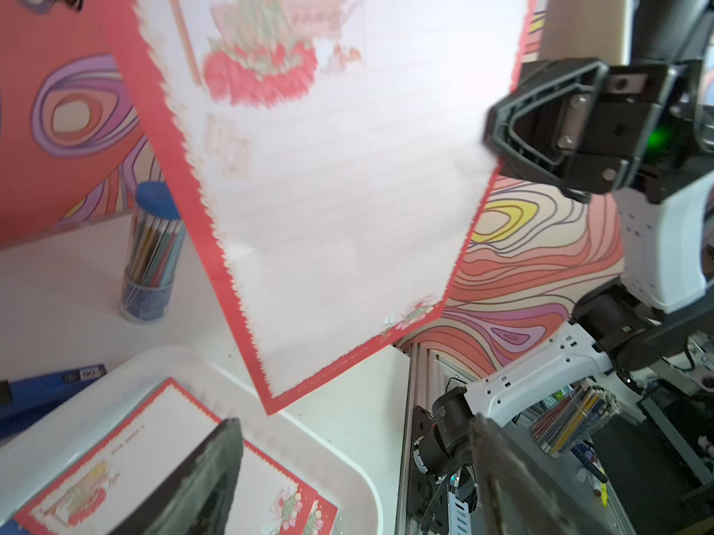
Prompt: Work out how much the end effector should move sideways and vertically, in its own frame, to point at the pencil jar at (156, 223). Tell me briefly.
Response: Shift 26.5 centimeters left and 4.7 centimeters down.

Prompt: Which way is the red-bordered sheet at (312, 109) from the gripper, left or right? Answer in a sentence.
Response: Relative to my fingers, the red-bordered sheet at (312, 109) is on my left.

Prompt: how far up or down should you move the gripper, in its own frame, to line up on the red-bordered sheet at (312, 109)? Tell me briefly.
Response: The gripper should go 8.6 centimeters up.

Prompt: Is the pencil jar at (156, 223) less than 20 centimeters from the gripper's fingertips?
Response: no

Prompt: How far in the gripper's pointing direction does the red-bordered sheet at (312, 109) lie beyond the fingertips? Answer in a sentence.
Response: Only counting the approach direction, the red-bordered sheet at (312, 109) is forward of the fingertip plane by 5.4 centimeters.

